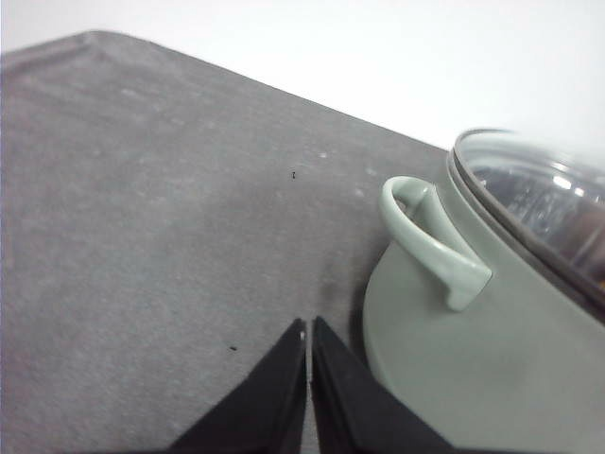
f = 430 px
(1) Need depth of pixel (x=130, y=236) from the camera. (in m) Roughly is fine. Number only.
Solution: 0.31
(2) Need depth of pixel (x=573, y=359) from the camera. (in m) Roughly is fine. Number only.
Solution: 0.16
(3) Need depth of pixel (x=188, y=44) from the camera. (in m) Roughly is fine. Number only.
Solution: 0.68
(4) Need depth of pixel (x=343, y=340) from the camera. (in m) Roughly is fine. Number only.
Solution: 0.30
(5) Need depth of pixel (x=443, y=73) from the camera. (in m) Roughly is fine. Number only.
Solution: 0.68
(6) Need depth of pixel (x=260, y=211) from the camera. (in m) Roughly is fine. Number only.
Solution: 0.40
